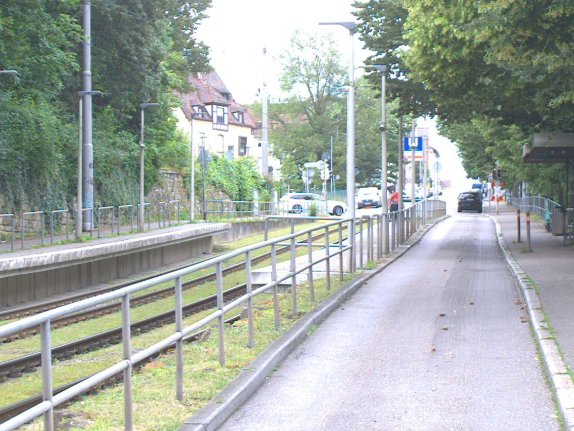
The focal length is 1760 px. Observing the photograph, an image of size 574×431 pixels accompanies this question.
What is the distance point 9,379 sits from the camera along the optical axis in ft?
70.6

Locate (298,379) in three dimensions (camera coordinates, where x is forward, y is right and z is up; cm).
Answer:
(1529, 10, -141)

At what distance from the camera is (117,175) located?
60.4 metres

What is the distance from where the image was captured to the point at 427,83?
46000 millimetres

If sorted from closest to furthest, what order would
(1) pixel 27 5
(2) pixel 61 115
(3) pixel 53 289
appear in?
(3) pixel 53 289
(1) pixel 27 5
(2) pixel 61 115

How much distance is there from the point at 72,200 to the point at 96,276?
32.6ft

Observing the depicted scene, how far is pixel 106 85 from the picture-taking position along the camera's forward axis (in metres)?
58.1

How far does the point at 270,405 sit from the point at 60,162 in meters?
39.8

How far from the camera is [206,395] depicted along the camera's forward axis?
1336 cm

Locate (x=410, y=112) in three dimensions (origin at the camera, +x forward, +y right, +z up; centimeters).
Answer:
(4656, 323, 269)

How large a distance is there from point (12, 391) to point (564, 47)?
25.1 ft

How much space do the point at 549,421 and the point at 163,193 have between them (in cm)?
5838

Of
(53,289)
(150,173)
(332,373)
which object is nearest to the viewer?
(332,373)

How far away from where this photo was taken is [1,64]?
47.5 meters

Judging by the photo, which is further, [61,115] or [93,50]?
[93,50]

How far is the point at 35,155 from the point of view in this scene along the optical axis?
4846 cm

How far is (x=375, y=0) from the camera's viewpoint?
46.1 metres

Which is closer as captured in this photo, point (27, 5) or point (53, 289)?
point (53, 289)

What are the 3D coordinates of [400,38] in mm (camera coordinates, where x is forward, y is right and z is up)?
(45123, 2884, 4452)

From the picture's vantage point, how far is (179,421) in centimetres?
1198

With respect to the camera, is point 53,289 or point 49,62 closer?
point 53,289

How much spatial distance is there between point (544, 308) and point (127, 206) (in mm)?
42871

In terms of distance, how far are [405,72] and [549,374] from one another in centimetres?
3192
